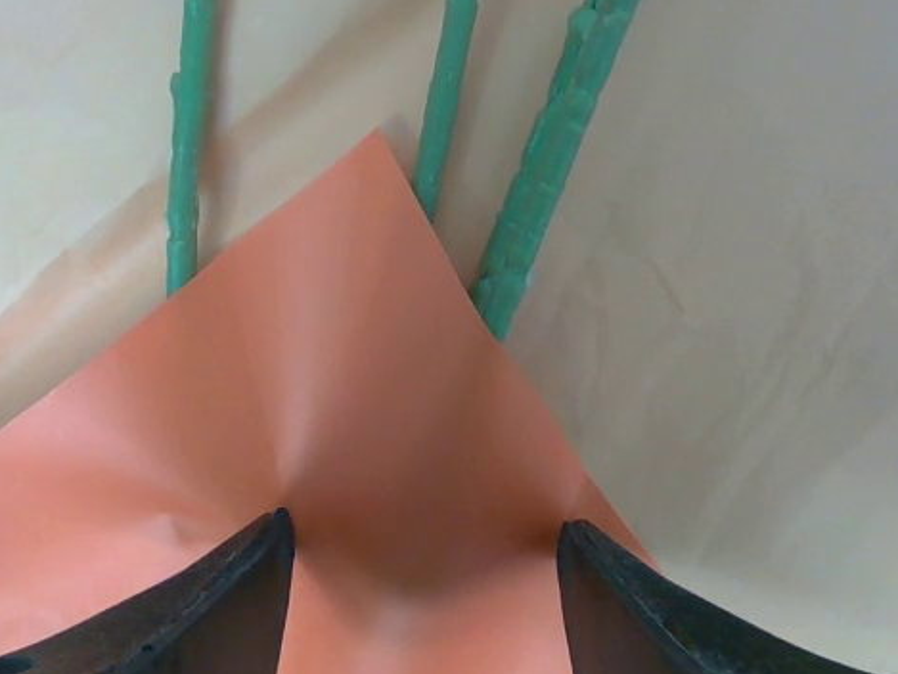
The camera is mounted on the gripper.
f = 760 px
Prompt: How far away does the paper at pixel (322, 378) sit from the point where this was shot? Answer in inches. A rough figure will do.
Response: 5 inches

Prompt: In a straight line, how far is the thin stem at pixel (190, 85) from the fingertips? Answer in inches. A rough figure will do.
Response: 4 inches

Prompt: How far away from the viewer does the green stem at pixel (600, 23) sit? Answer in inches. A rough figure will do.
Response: 4 inches

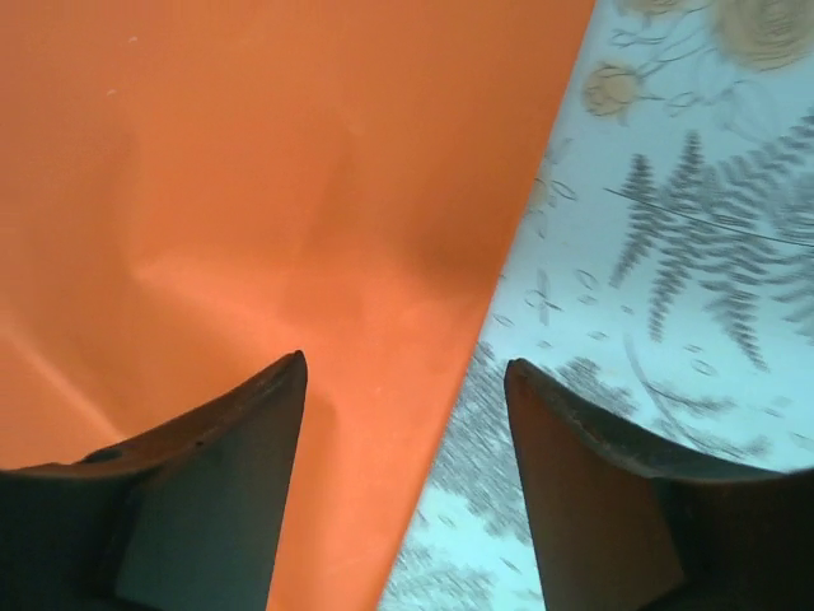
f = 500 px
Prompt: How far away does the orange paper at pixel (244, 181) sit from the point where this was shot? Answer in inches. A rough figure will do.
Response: 8 inches

